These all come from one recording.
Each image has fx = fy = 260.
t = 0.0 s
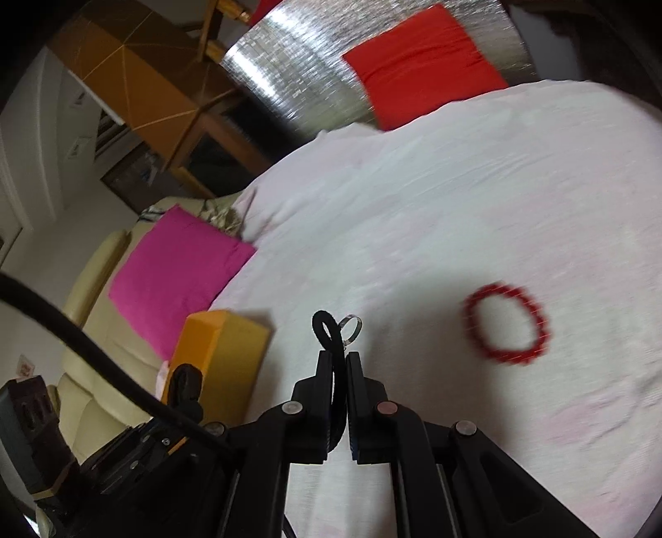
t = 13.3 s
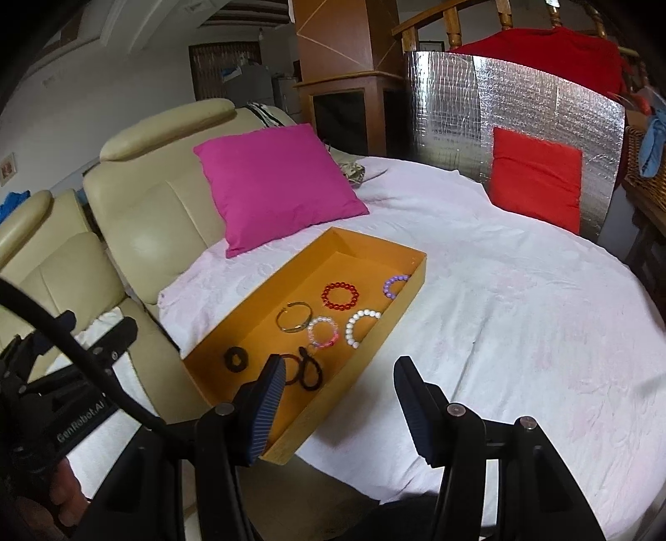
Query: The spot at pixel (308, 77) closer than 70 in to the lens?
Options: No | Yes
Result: Yes
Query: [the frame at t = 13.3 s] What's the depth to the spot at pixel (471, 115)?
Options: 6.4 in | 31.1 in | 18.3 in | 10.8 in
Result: 31.1 in
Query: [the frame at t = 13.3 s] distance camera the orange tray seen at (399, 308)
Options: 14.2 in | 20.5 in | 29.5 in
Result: 14.2 in
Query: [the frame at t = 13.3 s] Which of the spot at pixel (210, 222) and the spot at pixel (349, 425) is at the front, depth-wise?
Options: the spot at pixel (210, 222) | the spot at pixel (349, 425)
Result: the spot at pixel (349, 425)
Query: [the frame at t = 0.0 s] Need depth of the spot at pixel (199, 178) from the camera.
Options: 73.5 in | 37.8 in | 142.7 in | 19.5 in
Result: 37.8 in
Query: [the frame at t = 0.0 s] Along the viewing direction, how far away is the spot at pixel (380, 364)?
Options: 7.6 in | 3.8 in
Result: 7.6 in
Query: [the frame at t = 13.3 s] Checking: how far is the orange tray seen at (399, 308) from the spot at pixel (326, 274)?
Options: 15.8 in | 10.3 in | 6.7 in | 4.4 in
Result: 6.7 in
